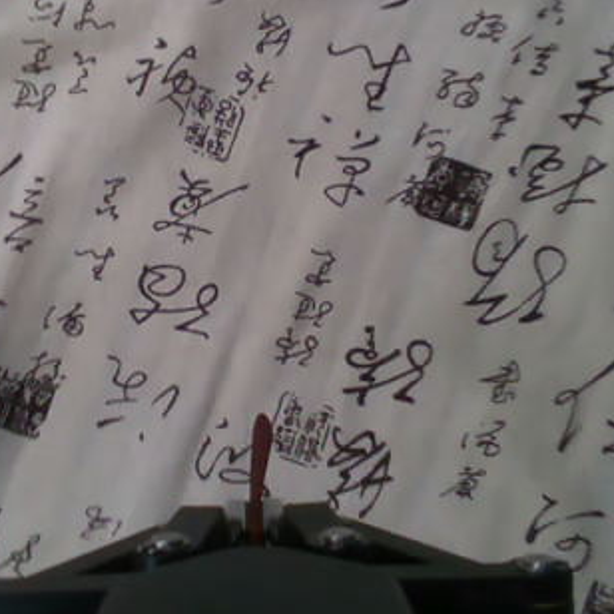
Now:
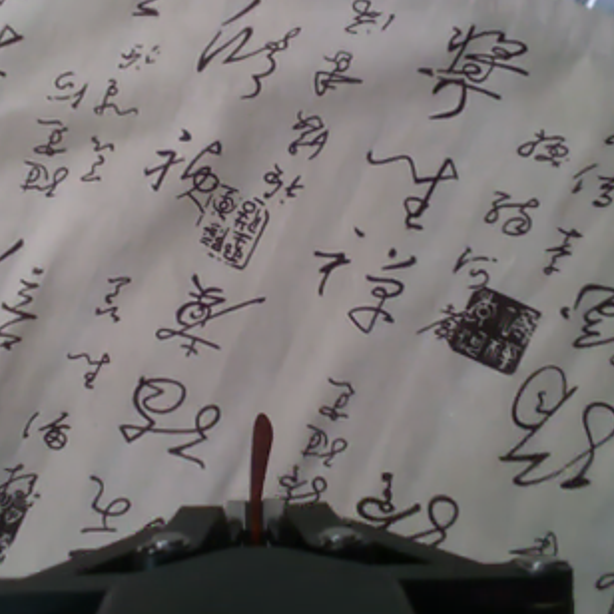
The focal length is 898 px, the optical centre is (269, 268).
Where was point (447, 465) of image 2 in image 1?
[421, 314]
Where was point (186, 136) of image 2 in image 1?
[162, 44]
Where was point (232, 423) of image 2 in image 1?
[229, 299]
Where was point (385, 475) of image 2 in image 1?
[368, 328]
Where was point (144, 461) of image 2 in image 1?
[154, 338]
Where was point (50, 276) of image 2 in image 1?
[51, 183]
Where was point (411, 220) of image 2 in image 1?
[372, 103]
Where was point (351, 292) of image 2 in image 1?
[324, 172]
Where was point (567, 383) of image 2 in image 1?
[518, 233]
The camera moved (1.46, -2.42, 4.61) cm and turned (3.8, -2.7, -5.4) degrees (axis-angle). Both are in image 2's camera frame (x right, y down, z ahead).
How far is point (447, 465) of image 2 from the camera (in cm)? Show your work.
In image 1: (421, 314)
Lens distortion: small
Corrected for the turn = (421, 314) rotated by (-3.8, 2.7, 5.4) degrees = (458, 391)
Parallax in y = 391 − 465 = -74 px
Pixels from centre = 391 − 268 = 123 px
Depth = (focal length × move down − pixels from centre × move ahead) / parallax = (898 × (-2.42) − 123 × 4.61) / (-74) = (-2173.16 − 567.03) / (-74) = -2740.19 / (-74) = 37.0 cm
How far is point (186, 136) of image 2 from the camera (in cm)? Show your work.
In image 1: (162, 44)
Lens distortion: small
Corrected for the turn = (162, 44) rotated by (-3.8, 2.7, 5.4) degrees = (224, 100)
Parallax in x = 224 − 186 = 38 px
Pixels from centre = 224 − 269 = -45 px
Depth = (focal length × move right − pixels from centre × move ahead) / parallax = (898 × 1.46 − (-45) × 4.61) / 38 = (1311.08 − (-207.45)) / 38 = 1518.53 / 38 = 40.0 cm
